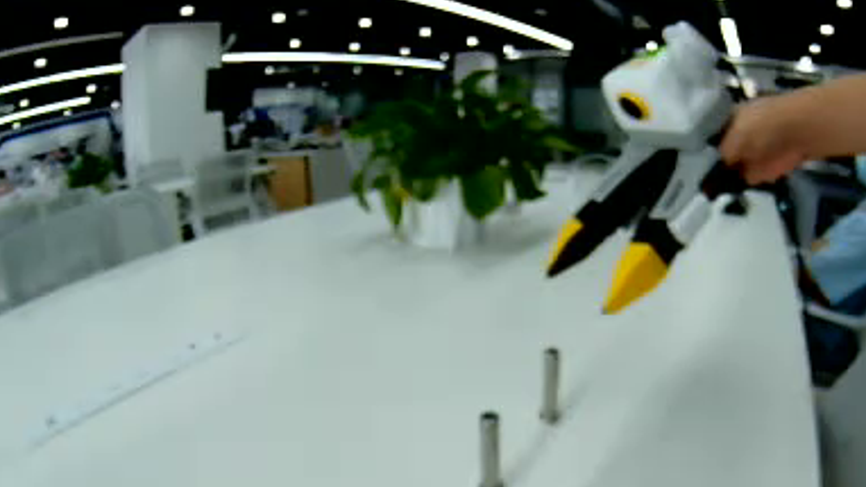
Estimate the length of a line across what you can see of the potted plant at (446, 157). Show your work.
Physical size ~ 29.7 cm
Edge pixels: (383, 201), (529, 101)
Size in the image = sqrt((529 - 383)**2 + (201 - 101)**2) = 177 px
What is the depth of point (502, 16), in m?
5.16
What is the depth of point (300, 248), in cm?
84.6
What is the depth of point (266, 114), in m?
5.25
